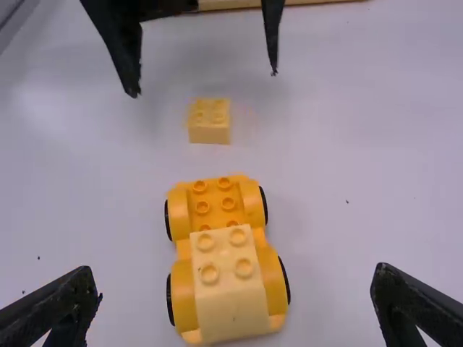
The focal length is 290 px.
### Reading the photo as a north-up map, which of the small yellow block at 210,113 or the pale yellow block at 230,298 would you reach first when walking in from its southern edge?
[A] the pale yellow block
[B] the small yellow block
[A] the pale yellow block

### If an ultrasonic sensor beside the lens pinged both, which echo would return last: the pale yellow block at 230,298 or the small yellow block at 210,113?
[A] the small yellow block
[B] the pale yellow block
[A] the small yellow block

### With a depth crop keeping only points farther than some threshold, which of the small yellow block at 210,113 or the pale yellow block at 230,298 could be kept while the other is removed?
[A] the pale yellow block
[B] the small yellow block
[B] the small yellow block

